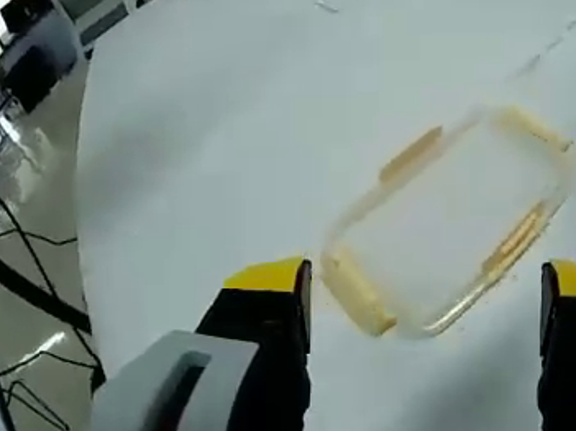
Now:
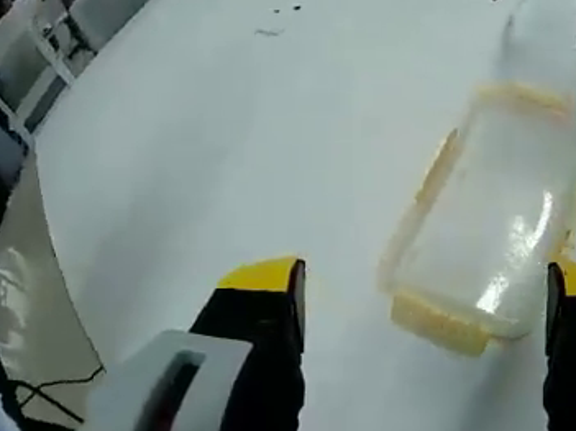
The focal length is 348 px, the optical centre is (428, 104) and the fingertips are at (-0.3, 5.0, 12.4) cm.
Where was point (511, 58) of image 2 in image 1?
[526, 88]
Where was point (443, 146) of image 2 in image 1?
[423, 137]
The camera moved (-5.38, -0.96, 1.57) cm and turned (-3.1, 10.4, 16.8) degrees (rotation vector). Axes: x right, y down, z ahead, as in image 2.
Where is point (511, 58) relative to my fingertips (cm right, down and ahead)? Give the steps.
Match in image 1: (526, 88)
Lens distortion: small
Corrected for the turn = (526, 88) rotated by (3.1, -10.4, -16.8) degrees = (450, 52)
Shift in x = 450 - 511 = -61 px
Pixels from centre = 450 - 428 = 22 px
Depth = (focal length × move right - pixels from centre × move ahead) / shift = (348 × (-5.38) - 22 × 1.57) / (-61) = (-1872.24 - 34.54) / (-61) = -1906.78 / (-61) = 31.3 cm
Right of the camera ≈ 7.6 cm
Down from the camera ≈ -4.3 cm
From the fingertips = (right, down, depth) - fingertips = (7.6, -4.3, 31.3) - (-0.3, 5.0, 12.4) = (7.9, -9.3, 18.9) cm
Would closing now pinch that exact spot? no
